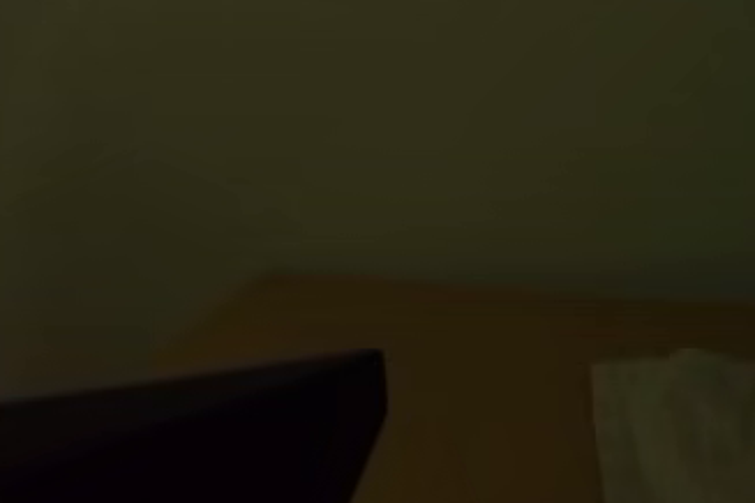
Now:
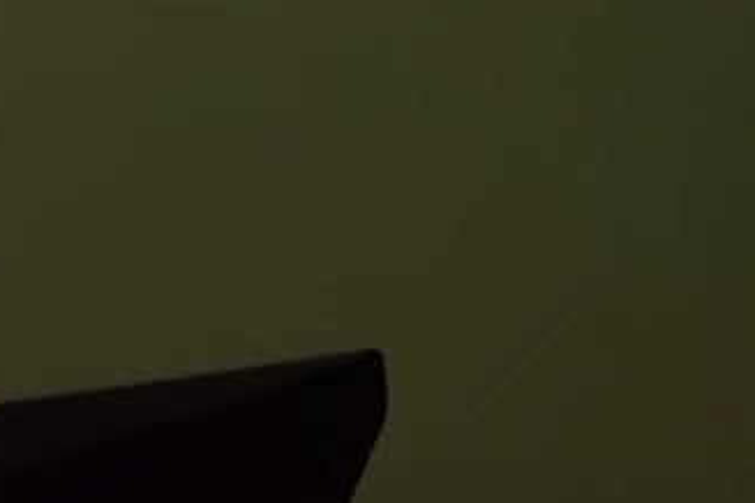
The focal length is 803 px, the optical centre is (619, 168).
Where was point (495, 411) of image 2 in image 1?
out of view
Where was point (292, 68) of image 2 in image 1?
out of view
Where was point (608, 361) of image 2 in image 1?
out of view
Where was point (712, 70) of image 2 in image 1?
out of view
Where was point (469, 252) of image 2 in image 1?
out of view
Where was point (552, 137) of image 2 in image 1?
out of view
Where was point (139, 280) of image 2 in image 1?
out of view
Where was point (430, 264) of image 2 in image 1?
out of view
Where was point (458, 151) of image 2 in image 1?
out of view
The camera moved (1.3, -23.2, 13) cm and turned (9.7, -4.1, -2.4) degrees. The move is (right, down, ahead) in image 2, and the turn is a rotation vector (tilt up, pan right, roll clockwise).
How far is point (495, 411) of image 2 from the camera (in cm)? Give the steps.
In image 1: out of view, so can't triangulate
Estimated depth ≈ 44.3 cm
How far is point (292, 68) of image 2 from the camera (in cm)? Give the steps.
In image 1: out of view, so can't triangulate
Estimated depth ≈ 44.2 cm
